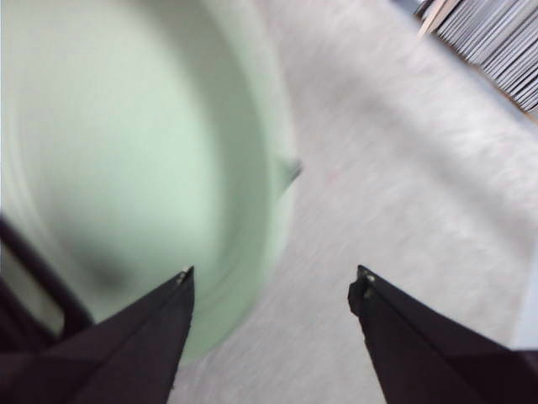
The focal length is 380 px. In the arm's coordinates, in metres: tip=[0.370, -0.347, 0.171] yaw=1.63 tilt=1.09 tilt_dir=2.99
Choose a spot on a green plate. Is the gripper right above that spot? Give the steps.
Green plate: at (146, 147)
Where the gripper would land: (236, 326)
Offset right in the picture ≈ -0.056 m
Offset up in the picture ≈ 0.083 m
Picture right, in the arm's axes = (cos(yaw), sin(yaw)) = (cos(1.63), sin(1.63)) = (-0.059, 0.998)
Picture up, in the arm's axes = (-sin(yaw), cos(yaw)) = (-0.998, -0.059)
Move = offset right * picture right + offset up * picture up = -0.056 * (-0.059, 0.998) + 0.083 * (-0.998, -0.059) = (-0.080, -0.061) m
Goal = tip + move = (0.370, -0.347) + (-0.080, -0.061) = (0.290, -0.408) m
Distance to move = sqrt((-0.080)^2 + (-0.061)^2) = 0.101 m
Lined up (within 0.02 m)? 0.101 >= 0.02, so no
